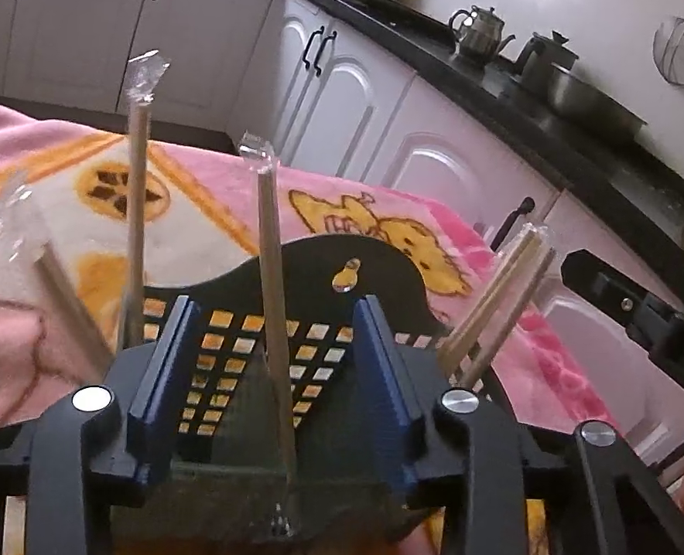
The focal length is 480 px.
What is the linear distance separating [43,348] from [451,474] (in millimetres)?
267

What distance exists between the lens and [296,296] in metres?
0.198

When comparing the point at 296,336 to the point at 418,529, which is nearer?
the point at 296,336

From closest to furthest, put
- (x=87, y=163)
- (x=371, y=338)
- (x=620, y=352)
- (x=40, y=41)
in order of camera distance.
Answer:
(x=371, y=338)
(x=87, y=163)
(x=620, y=352)
(x=40, y=41)

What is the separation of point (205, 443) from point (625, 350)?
19.35 inches

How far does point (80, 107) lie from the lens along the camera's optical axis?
1341 mm

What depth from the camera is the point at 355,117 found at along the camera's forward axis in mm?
998

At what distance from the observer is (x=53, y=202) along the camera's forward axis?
34.5 cm

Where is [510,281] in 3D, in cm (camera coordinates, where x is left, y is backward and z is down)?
(-8.2, -22.3, 0.4)

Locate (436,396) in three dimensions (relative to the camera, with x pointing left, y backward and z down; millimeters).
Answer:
(-18, -87, 23)

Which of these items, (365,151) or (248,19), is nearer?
(365,151)

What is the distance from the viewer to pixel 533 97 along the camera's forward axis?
94.4cm

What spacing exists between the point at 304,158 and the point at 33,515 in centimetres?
118.5

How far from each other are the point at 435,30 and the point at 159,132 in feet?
3.165

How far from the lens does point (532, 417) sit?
1.335 ft

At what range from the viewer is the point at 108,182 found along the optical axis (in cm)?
39.9

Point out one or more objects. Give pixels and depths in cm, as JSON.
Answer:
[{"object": "wrapped chopsticks", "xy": [276, 323], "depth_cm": 18.4}]

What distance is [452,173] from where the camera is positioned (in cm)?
76.3
